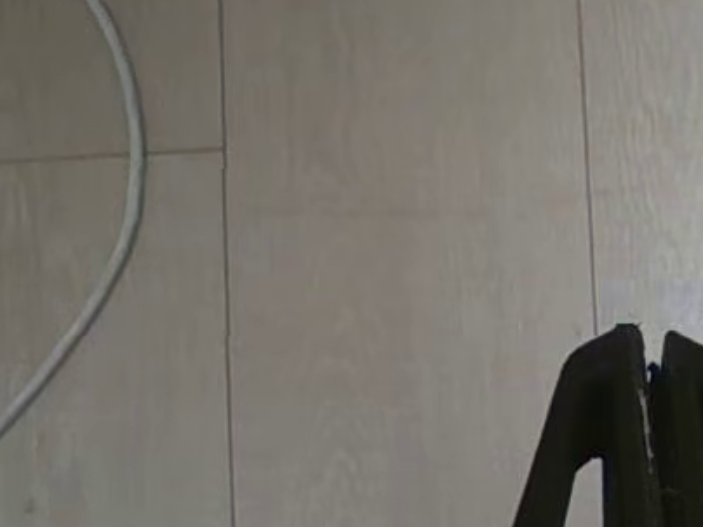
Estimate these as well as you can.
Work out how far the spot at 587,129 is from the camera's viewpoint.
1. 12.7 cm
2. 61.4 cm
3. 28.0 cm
2
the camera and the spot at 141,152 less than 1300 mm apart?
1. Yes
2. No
1
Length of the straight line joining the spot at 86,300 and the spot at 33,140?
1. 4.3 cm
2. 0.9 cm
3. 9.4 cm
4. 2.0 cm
3
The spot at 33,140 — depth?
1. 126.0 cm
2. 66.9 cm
2
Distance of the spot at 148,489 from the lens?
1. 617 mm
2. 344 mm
1
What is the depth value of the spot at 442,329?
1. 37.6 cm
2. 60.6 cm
2
